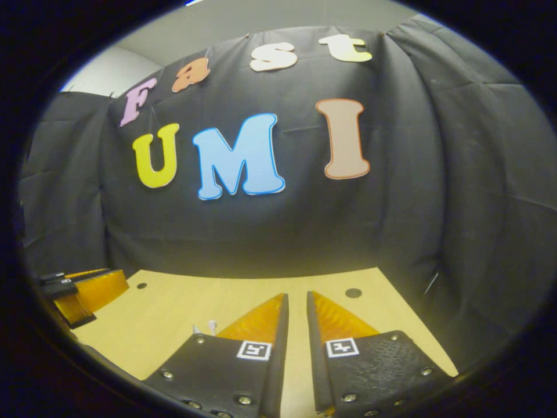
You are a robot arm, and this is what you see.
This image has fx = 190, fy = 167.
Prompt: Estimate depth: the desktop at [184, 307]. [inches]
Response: Close to 18 inches.

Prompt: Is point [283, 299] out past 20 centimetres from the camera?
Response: no

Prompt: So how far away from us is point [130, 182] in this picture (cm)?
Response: Depth: 63 centimetres.

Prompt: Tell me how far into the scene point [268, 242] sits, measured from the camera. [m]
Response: 0.57 metres.

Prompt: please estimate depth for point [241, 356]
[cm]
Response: About 5 centimetres from the camera.

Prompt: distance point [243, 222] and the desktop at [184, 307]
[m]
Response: Roughly 0.36 metres in a straight line.

